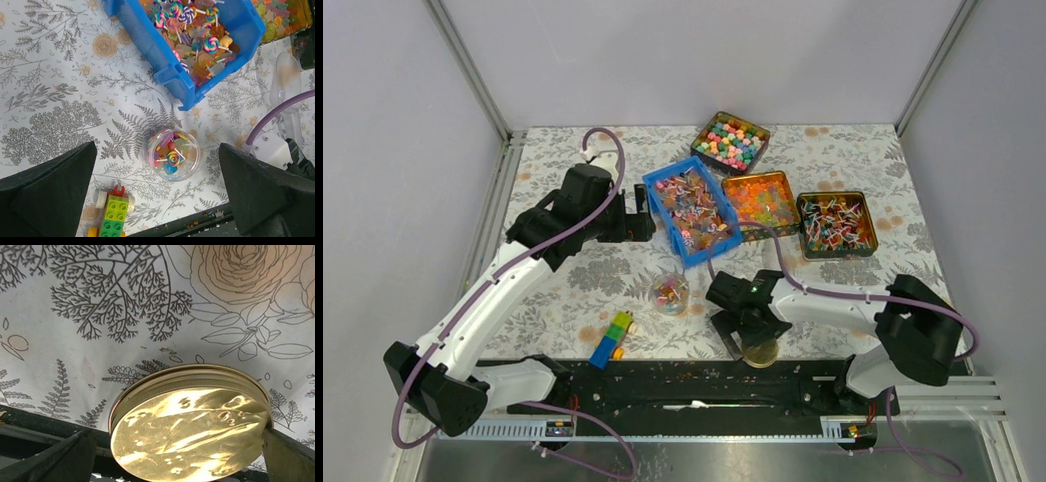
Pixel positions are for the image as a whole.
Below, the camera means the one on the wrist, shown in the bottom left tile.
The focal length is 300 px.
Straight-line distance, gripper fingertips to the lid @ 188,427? 0.015 metres
